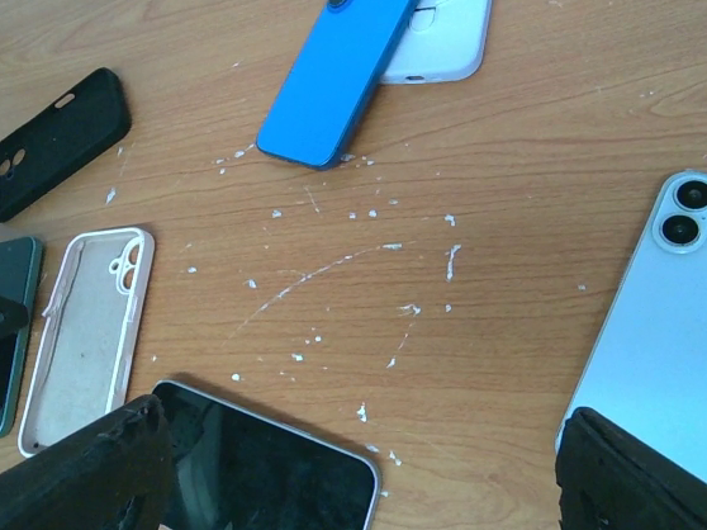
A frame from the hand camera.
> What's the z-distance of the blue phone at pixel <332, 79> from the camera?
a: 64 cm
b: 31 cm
b
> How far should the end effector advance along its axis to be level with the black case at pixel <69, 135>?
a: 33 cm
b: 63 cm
a
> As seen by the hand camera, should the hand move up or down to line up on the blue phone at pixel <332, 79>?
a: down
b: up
b
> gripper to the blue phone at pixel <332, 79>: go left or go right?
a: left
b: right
a
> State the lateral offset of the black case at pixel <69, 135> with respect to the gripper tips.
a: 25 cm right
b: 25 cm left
b
